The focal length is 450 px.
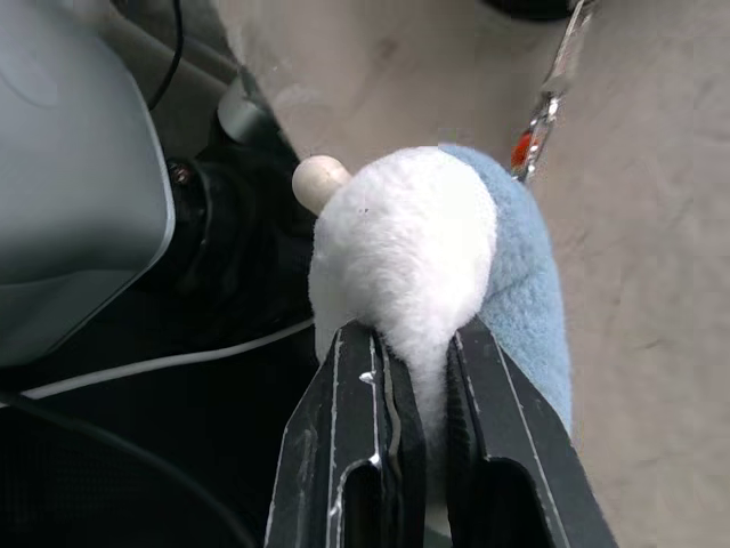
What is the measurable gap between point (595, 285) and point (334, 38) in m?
0.138

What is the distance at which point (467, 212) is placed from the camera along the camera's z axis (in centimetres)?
8.3

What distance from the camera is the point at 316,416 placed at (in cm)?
6.5

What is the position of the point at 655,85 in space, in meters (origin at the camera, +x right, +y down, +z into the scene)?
(0.076, -0.048, 0.112)

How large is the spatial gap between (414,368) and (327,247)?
0.092 ft

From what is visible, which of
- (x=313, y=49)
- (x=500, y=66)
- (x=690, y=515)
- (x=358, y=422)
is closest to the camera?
(x=358, y=422)

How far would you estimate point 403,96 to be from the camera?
163mm

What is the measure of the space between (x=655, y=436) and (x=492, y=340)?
0.065m

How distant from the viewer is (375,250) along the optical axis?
7.6 centimetres

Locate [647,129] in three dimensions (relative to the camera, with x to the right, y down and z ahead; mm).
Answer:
(74, -37, 113)

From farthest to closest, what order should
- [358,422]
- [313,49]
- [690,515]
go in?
[313,49] → [690,515] → [358,422]

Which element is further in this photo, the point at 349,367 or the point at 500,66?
the point at 500,66

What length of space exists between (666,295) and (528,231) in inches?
1.84

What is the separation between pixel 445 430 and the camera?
0.072 meters

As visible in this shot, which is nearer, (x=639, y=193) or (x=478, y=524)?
(x=478, y=524)

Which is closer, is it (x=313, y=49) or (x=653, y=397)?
(x=653, y=397)

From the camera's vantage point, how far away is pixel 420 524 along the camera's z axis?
0.220ft

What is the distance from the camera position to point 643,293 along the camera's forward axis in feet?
0.365

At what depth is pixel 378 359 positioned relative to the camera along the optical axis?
0.071 metres

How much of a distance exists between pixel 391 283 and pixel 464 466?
0.096 feet

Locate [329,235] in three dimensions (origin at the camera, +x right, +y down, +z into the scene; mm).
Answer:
(-6, -7, 85)

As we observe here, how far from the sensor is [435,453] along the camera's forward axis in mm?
73

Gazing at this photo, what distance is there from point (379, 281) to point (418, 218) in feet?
0.043
